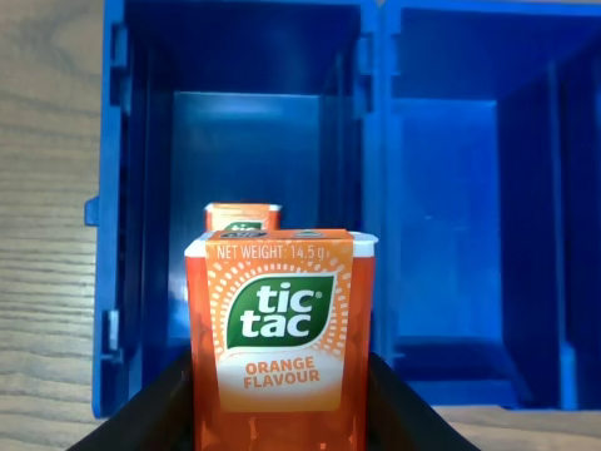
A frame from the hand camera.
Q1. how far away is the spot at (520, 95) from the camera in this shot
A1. Approx. 8.6 inches

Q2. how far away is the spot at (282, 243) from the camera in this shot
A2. Approx. 3.2 inches

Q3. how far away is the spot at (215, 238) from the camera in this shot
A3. Approx. 3.1 inches

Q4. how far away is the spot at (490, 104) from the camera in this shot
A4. Approx. 9.4 inches

